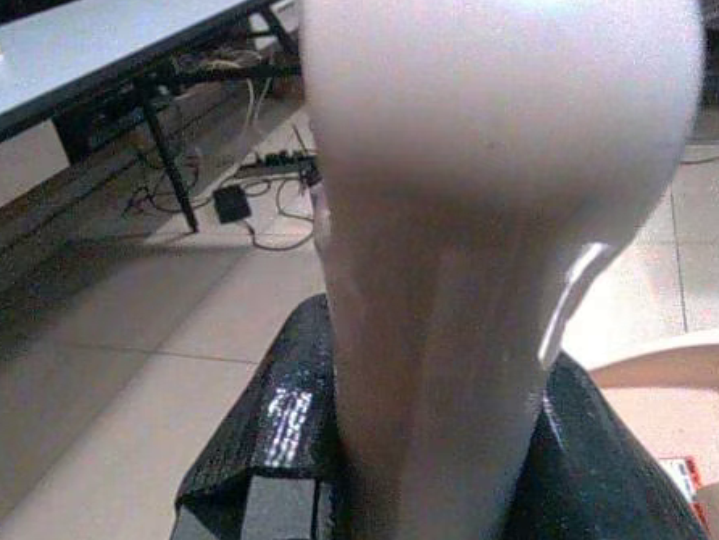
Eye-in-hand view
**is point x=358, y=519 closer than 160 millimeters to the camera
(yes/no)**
yes

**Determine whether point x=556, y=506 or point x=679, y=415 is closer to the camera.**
point x=556, y=506

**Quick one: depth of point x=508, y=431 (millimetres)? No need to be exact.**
59

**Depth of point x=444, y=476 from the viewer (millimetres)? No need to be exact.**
61

